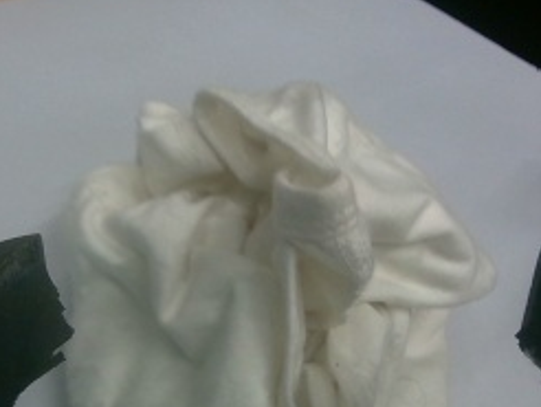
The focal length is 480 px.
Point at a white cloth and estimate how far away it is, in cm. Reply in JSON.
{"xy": [278, 265], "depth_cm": 12.0}
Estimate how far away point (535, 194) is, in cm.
28.9
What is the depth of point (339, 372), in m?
0.126
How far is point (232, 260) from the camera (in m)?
0.135
